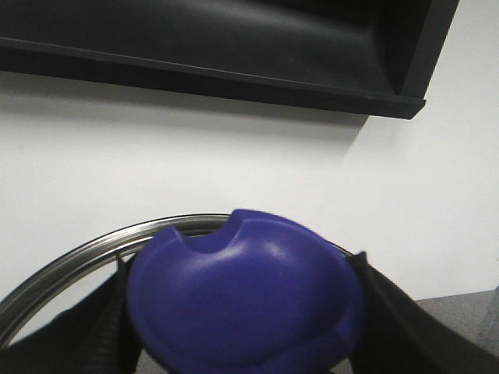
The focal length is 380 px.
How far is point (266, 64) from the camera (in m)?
0.354
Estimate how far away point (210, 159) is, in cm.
41.6
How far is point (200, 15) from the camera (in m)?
0.335
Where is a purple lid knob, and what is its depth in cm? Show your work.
Position in the image: (257, 296)
Edge pixels: (127, 292), (361, 292)
Size in pixels = 361 - 127 = 234 px
Physical size ~ 5.8 cm
Depth = focal length * physical size / size in pixels = 380 * 5.8 / 234 = 9.4 cm
